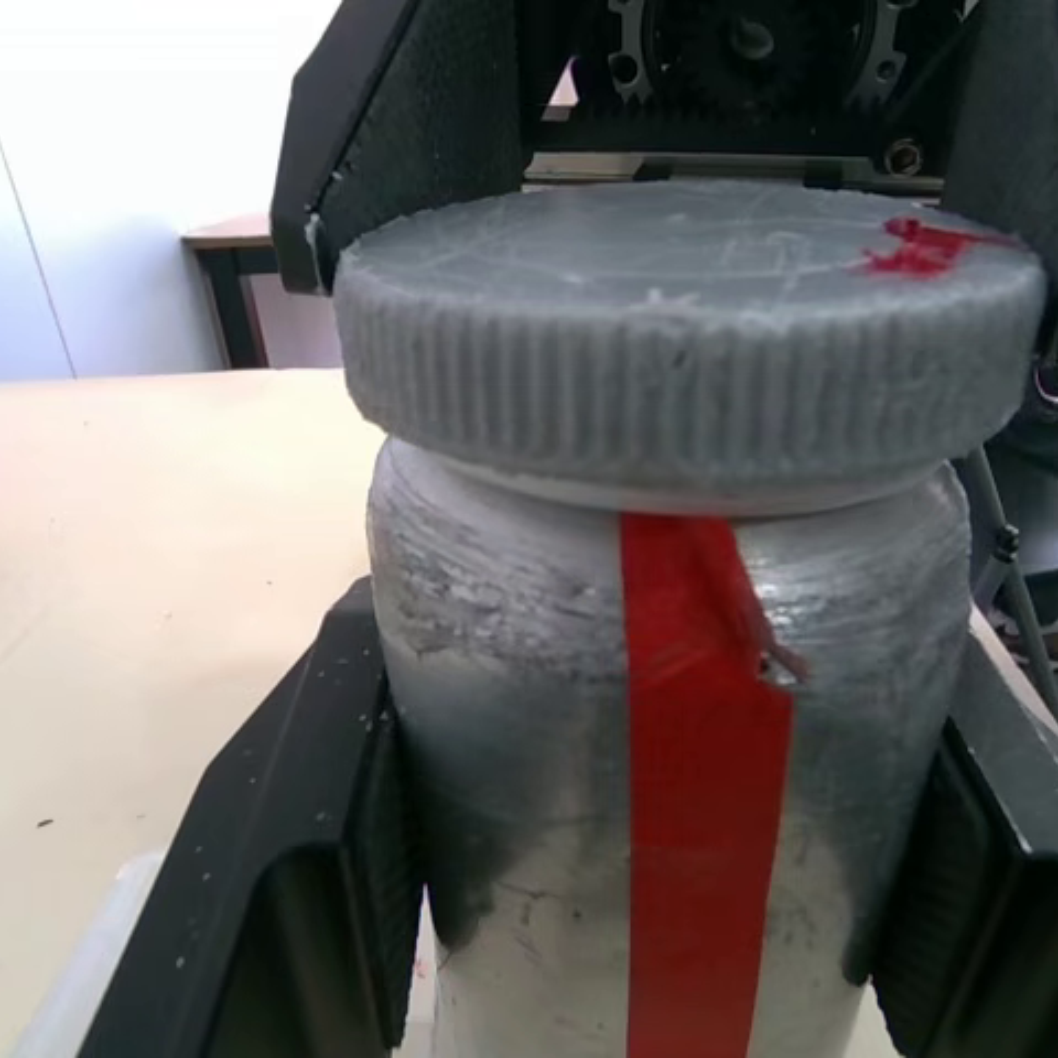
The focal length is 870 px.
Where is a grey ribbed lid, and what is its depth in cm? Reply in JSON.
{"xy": [724, 369], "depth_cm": 5.1}
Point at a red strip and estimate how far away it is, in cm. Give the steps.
Pixel: (708, 726)
Edges: (632, 786), (784, 784)
Apparent size = sqrt((784 - 632)**2 + (786 - 784)**2) = 152 px
Actual size ~ 1.0 cm
Distance = focal length * actual size / apparent size = 870 * 1.0 / 152 = 5.7 cm
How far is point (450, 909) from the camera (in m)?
0.07
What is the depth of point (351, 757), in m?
0.06
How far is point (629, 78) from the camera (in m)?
0.12
